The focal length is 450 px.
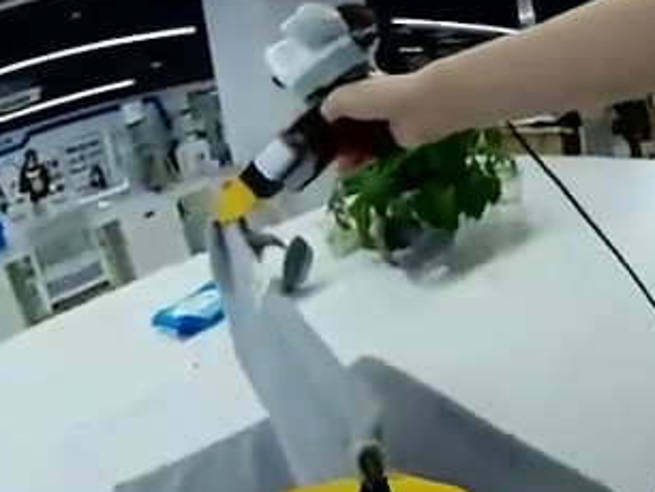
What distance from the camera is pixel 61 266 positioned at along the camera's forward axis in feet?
8.101

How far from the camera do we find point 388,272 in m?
0.847

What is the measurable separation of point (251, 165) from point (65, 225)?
267.2 centimetres

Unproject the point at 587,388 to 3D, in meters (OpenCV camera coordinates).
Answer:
(0.273, 0.151, 0.406)

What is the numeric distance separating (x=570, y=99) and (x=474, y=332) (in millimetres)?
390

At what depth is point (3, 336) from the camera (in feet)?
7.198

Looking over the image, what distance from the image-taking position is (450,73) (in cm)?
28.3

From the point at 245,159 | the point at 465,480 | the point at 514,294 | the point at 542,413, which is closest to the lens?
the point at 465,480

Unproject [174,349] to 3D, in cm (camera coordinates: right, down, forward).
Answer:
(-25.8, 16.7, 71.1)

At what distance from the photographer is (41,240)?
7.886 ft

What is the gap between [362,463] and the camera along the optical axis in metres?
0.110

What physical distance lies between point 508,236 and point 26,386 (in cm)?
100.5

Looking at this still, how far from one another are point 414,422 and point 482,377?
0.337 ft

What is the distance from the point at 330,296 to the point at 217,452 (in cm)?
39.4

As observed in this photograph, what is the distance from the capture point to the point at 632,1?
0.656 ft

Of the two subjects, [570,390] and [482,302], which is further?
[482,302]

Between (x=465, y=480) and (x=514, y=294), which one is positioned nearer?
(x=465, y=480)

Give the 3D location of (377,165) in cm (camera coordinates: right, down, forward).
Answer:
(9.7, -15.9, 88.4)

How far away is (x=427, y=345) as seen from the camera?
1.861 feet

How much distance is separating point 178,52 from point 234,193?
6.042 metres

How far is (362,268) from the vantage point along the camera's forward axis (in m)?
0.894

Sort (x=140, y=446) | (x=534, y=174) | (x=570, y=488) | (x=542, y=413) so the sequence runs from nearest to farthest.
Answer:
(x=570, y=488)
(x=542, y=413)
(x=140, y=446)
(x=534, y=174)

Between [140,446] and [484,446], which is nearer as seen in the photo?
[484,446]
